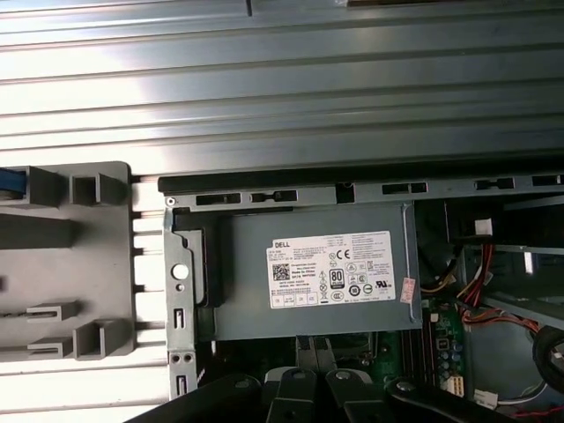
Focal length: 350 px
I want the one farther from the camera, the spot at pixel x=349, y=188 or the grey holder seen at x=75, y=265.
the grey holder seen at x=75, y=265
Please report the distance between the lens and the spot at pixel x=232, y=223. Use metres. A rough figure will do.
approximately 0.22 metres
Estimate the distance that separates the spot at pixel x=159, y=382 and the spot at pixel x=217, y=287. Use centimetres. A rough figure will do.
approximately 23 centimetres
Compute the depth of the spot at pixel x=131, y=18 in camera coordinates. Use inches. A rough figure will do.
approximately 15 inches
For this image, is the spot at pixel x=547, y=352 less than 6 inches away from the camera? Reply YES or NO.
NO
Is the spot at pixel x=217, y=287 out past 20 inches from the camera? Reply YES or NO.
NO
